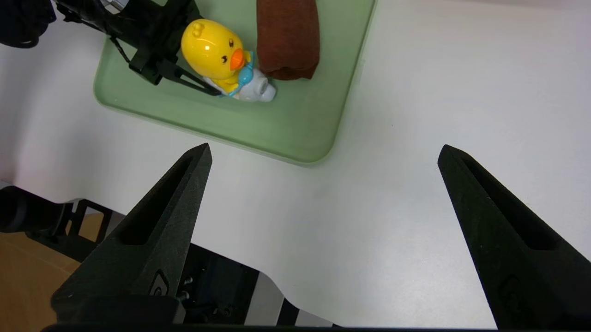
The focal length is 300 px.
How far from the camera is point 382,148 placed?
13.66 inches

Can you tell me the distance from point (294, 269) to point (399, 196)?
15.1 cm

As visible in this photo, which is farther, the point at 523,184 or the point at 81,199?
the point at 81,199

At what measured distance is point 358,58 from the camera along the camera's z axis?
1.184ft

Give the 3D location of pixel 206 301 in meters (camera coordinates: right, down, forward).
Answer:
(-0.159, 0.232, 0.518)

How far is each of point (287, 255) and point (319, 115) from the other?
17.6 cm

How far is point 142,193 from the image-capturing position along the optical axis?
1.405ft

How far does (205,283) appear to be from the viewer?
518mm

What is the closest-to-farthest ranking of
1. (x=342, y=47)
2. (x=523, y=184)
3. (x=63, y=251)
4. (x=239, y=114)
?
(x=523, y=184), (x=342, y=47), (x=239, y=114), (x=63, y=251)

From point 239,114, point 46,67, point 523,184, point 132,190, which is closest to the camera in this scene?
point 523,184

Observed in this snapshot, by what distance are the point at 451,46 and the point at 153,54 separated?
1.096 feet

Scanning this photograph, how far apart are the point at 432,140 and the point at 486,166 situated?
0.198 feet

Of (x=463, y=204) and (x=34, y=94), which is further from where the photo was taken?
(x=34, y=94)

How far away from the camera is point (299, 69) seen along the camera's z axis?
1.156 ft

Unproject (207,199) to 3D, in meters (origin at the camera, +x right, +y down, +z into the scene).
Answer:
(-0.121, 0.043, 0.400)

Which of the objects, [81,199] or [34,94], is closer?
[81,199]

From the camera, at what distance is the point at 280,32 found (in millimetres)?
319

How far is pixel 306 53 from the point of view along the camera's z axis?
33.8 cm

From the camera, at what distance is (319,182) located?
14.28 inches

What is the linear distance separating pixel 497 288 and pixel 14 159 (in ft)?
2.23

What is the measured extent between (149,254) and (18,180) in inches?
23.77

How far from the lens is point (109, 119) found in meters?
0.46

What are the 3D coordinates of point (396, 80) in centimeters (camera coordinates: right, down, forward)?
(11.5, -10.2, 34.9)
